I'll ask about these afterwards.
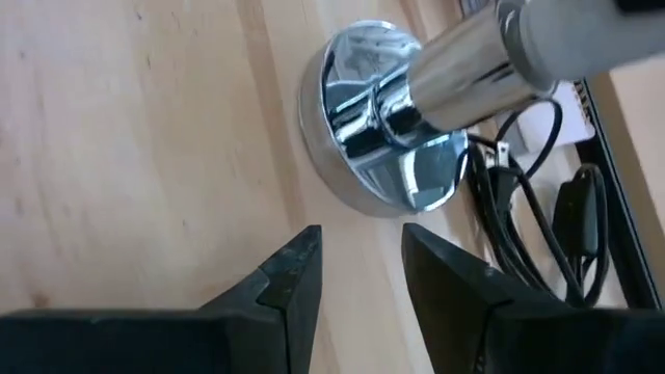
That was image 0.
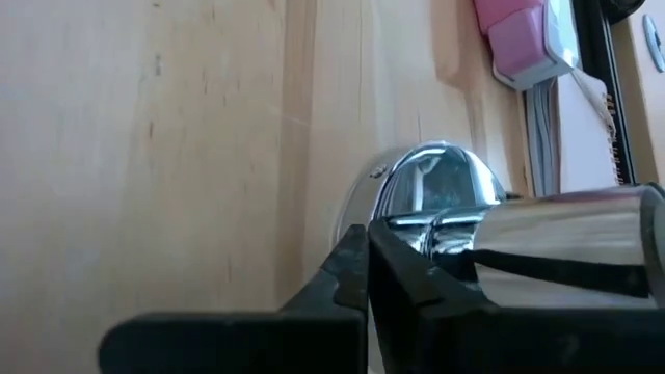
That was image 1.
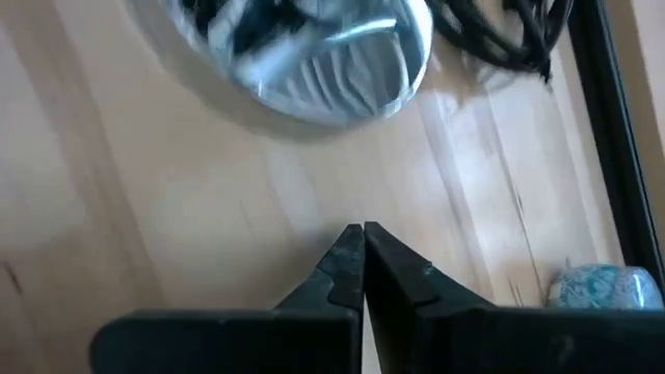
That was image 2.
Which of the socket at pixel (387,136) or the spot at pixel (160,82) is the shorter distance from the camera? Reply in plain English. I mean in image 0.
The spot at pixel (160,82), I think.
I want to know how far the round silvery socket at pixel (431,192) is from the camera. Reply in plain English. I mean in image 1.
Approximately 14.0cm.
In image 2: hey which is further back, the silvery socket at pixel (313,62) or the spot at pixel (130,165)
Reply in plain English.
It would be the silvery socket at pixel (313,62).
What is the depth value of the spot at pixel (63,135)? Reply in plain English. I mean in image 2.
It's about 7.4cm away.
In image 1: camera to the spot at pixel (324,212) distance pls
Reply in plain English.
The depth is 12.2cm.
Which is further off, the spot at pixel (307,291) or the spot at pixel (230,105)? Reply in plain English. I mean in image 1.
The spot at pixel (230,105), by depth.
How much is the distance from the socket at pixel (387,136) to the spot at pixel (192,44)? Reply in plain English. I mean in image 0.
Straight line: 8.6cm.
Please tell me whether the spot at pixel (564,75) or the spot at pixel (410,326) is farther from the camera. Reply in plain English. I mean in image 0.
Probably the spot at pixel (410,326).
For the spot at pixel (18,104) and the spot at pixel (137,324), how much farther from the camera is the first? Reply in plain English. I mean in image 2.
3.6cm farther.
